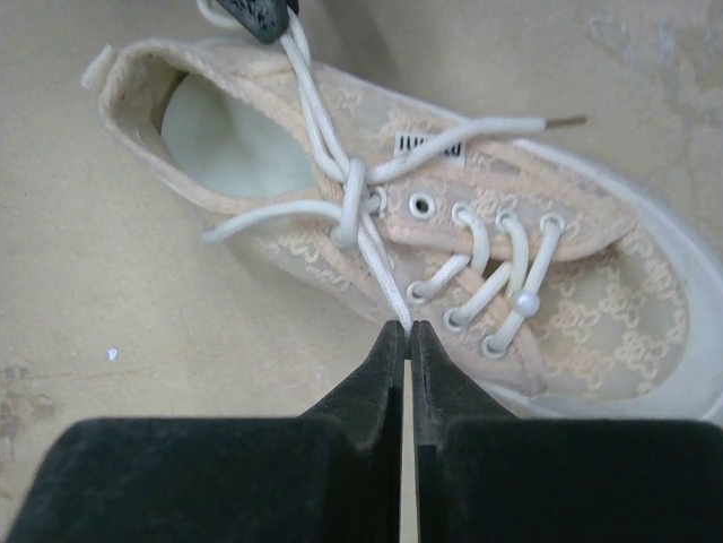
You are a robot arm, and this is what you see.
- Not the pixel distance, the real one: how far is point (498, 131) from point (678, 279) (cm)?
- 7.8 cm.
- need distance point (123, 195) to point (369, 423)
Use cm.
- 22.4 cm.
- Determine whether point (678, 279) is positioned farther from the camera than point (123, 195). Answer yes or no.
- No.
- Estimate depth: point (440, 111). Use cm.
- 17.1 cm.
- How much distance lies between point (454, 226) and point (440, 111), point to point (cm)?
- 4.3 cm.
